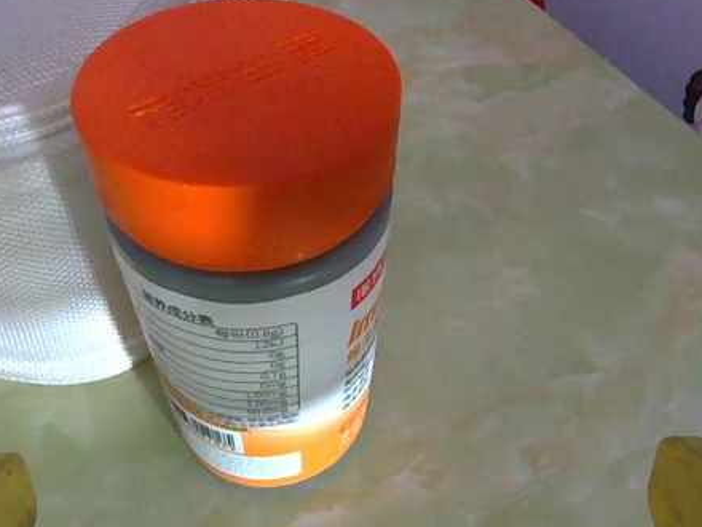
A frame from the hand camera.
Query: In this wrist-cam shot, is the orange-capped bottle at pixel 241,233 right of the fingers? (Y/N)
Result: N.
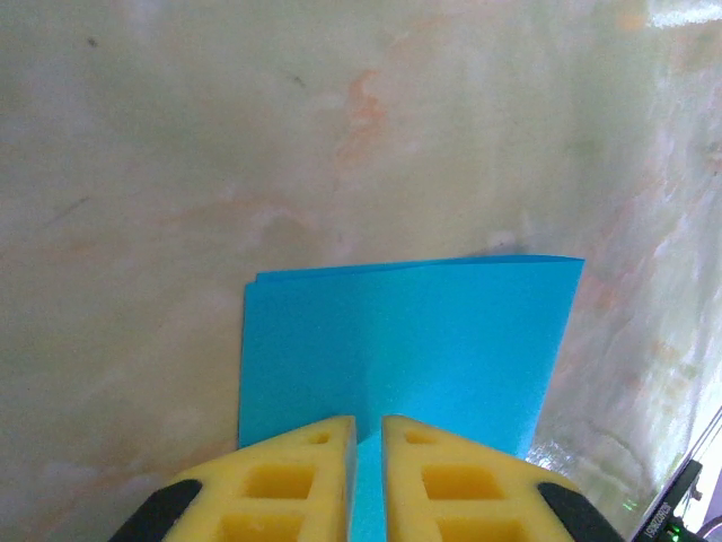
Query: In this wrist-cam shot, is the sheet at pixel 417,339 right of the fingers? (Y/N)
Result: Y.
